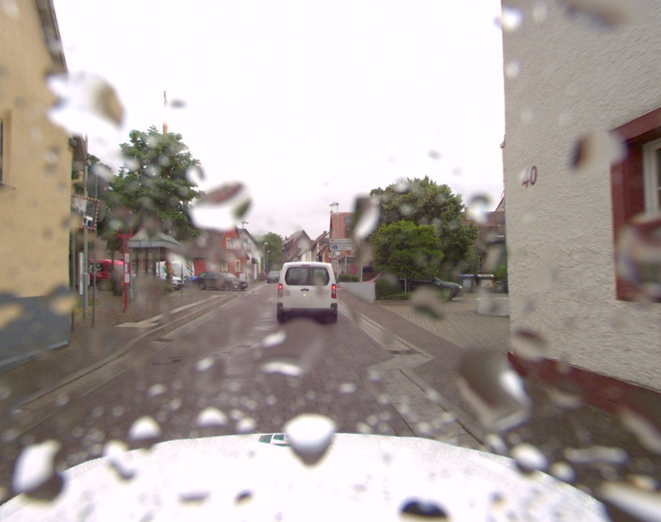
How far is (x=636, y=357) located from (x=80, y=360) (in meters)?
7.59

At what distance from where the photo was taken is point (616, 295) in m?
4.52

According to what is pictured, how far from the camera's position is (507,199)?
256 inches

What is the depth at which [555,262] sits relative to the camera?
5443 millimetres

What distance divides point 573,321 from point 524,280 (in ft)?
3.43

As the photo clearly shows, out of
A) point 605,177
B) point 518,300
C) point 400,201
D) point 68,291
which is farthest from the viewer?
point 400,201

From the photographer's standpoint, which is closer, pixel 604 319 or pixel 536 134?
pixel 604 319

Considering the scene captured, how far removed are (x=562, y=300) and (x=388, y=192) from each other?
31670 millimetres

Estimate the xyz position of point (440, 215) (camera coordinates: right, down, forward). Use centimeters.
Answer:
(887, -368, 3785)

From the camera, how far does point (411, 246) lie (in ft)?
67.2

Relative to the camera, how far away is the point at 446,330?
11.3 metres

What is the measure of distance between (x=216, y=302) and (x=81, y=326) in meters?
8.49

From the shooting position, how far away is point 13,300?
6343 millimetres

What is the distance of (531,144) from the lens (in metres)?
5.89

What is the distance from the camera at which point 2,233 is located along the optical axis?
20.1ft

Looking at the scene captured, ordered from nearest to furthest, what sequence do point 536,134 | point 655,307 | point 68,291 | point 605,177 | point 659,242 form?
point 655,307 < point 659,242 < point 605,177 < point 536,134 < point 68,291

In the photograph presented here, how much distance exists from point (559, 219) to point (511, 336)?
1826 millimetres

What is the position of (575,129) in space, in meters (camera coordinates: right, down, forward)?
(2.59, -1.39, 5.03)

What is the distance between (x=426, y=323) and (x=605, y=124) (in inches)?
338

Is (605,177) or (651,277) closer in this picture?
(651,277)

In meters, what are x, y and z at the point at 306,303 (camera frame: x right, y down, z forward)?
(-0.74, 1.18, 12.38)

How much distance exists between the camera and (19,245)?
6537mm

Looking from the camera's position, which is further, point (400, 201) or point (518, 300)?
point (400, 201)
